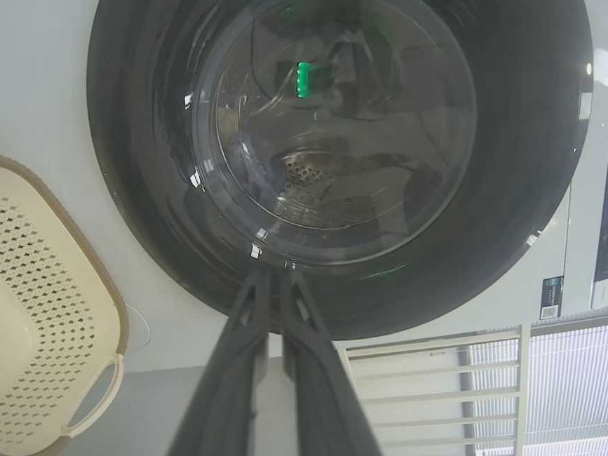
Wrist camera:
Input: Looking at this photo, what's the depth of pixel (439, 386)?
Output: 160 cm
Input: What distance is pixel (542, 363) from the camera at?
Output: 139 cm
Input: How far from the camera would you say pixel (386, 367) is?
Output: 160 cm
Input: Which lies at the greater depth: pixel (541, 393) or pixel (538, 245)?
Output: pixel (541, 393)
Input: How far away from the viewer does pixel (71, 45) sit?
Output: 35 cm
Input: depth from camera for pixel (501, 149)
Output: 35 cm
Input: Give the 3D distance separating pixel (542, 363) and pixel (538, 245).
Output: 131 cm
